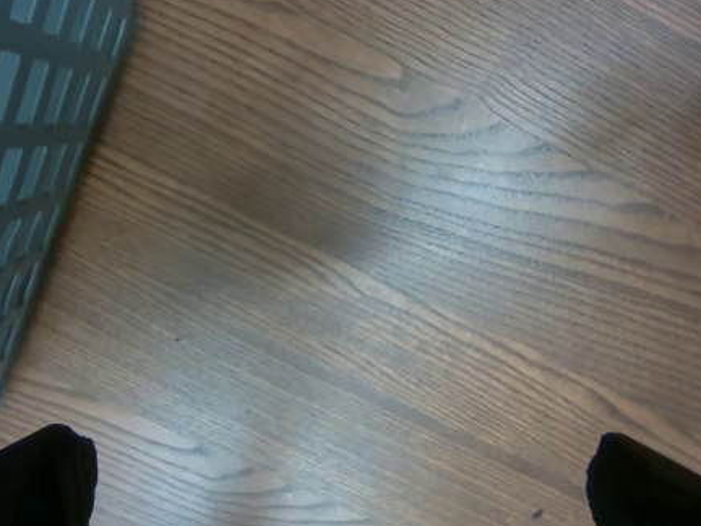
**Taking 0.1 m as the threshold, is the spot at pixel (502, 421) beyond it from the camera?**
yes

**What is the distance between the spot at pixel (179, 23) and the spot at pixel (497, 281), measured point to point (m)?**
0.251 m

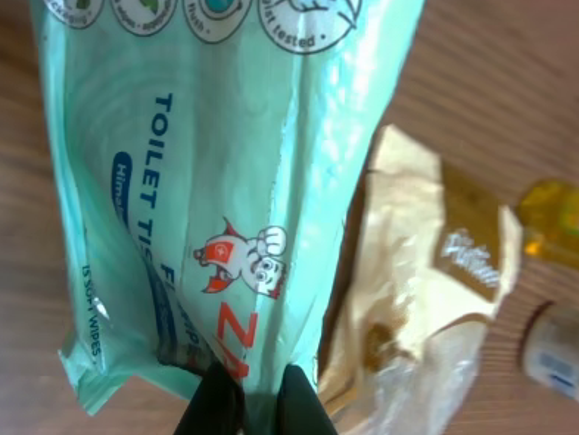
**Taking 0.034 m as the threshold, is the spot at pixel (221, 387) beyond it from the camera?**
yes

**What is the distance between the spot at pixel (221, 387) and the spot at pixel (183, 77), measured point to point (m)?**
0.056 m

